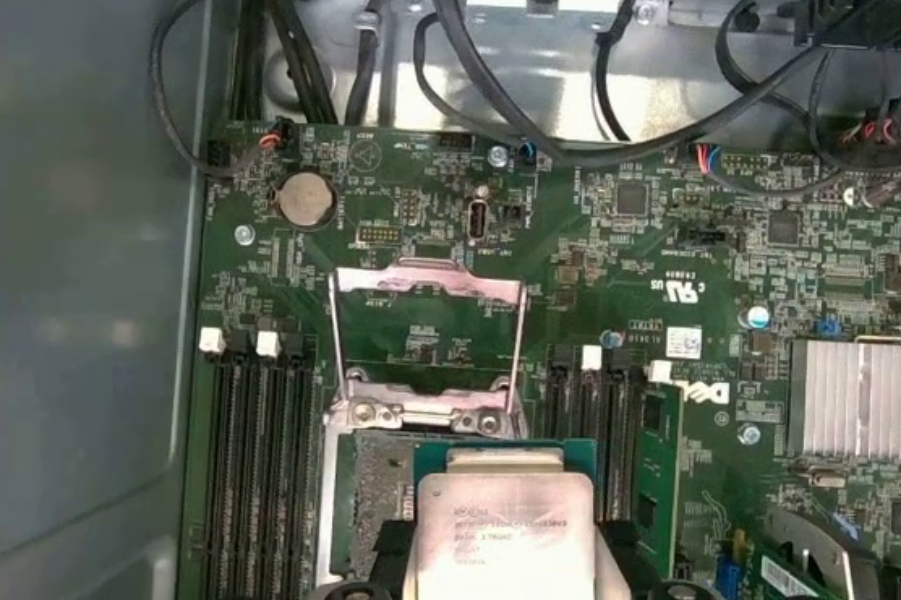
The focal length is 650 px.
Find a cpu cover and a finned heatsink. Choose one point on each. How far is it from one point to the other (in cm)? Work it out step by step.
Cpu cover: pixel (428, 274), depth ~ 24.2 cm
Finned heatsink: pixel (856, 398), depth ~ 22.8 cm
Offset across the image ~ 16.0 cm
Depth offset = 24.2 - 22.8 = 1.4 cm
Straight-line distance = sqrt(offset across the image**2 + depth offset**2) = sqrt(16.0**2 + 1.4**2) = 16.1 cm
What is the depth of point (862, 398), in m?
0.230
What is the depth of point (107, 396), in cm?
19.3
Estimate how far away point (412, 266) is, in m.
0.243
